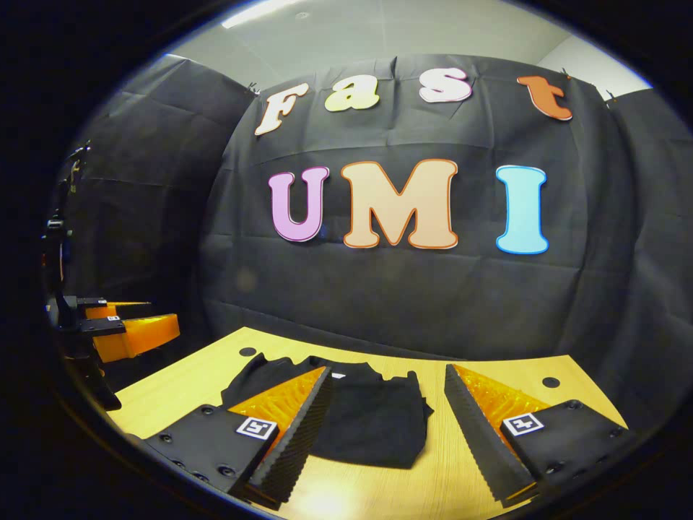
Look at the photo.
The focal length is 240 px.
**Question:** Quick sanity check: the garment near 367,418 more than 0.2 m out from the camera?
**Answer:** Yes.

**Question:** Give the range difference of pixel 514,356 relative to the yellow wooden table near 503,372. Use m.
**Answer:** 0.112

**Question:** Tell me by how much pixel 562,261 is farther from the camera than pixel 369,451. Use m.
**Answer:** 0.247

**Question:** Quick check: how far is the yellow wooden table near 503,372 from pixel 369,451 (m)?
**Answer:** 0.406

